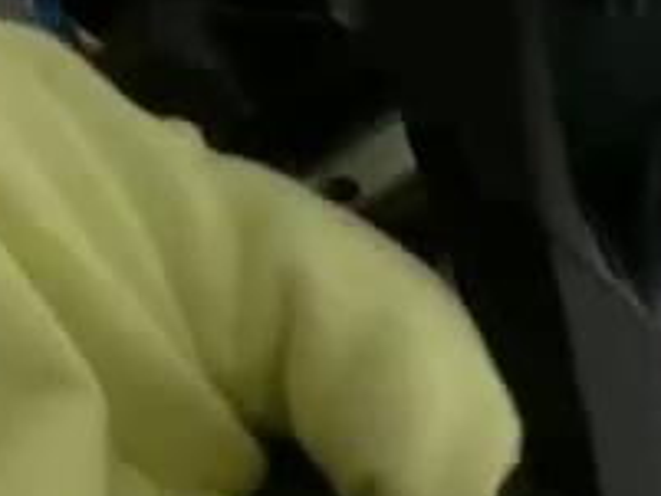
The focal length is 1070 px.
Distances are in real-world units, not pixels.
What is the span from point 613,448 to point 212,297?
0.160 ft

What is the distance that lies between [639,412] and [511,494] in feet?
0.116

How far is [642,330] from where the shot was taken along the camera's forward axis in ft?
0.406

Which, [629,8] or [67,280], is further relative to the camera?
[629,8]

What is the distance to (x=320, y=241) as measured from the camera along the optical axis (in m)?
0.092

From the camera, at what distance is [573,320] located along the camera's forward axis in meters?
0.118

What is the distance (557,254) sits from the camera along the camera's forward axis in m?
0.121

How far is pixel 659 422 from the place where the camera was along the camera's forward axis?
0.119m

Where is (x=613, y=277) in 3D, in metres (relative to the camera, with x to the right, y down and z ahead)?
(0.033, 0.004, 0.127)

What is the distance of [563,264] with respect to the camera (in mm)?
121

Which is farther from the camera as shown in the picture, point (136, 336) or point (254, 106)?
point (254, 106)

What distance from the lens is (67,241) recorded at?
9.1 centimetres

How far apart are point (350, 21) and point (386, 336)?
97mm

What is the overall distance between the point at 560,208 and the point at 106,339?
58 millimetres

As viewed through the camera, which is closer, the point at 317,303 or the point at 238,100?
the point at 317,303

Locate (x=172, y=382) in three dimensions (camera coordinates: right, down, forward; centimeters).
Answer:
(-1.4, 1.2, 9.1)

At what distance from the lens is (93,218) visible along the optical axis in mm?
93
